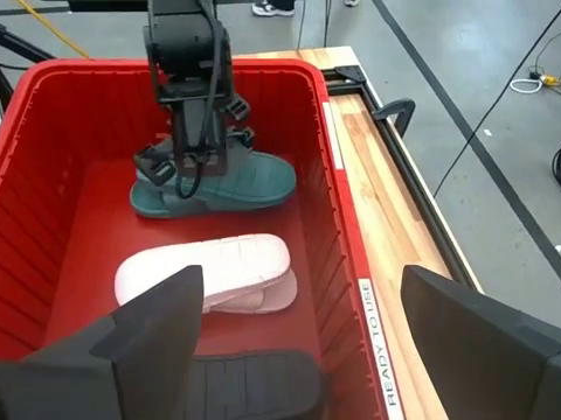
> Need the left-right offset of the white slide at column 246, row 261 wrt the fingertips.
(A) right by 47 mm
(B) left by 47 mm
B
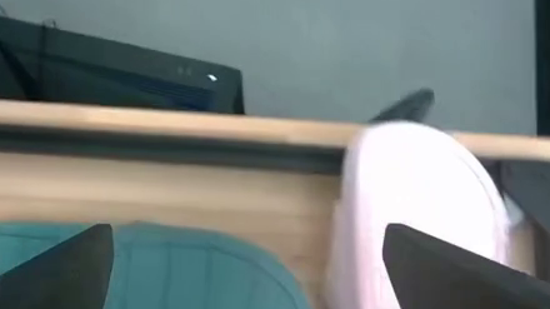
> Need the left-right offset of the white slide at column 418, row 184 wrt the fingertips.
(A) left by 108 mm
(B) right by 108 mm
B
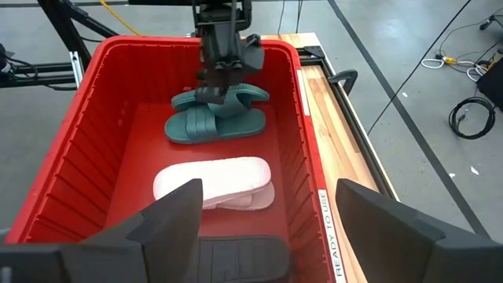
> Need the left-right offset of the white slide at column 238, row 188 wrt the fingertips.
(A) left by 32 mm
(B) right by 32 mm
A
